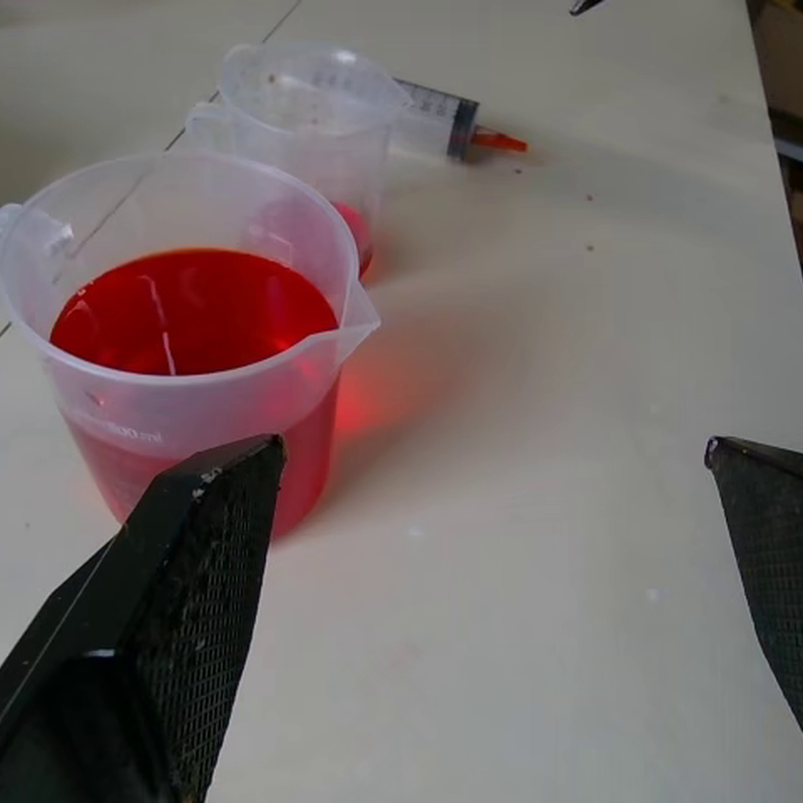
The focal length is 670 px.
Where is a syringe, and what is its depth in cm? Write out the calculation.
Pixel: (439, 124)
Endpoints: (450, 157), (466, 99)
Size in the image = √((466 − 450)² + (157 − 99)²) = 60 px
Physical size ≈ 3.4 cm
Depth = focal length × physical size ÷ size in the image = 670 × 3.4 ÷ 60 = 38.0 cm
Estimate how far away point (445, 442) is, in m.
0.28
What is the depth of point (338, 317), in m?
0.22
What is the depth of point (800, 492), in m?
0.08
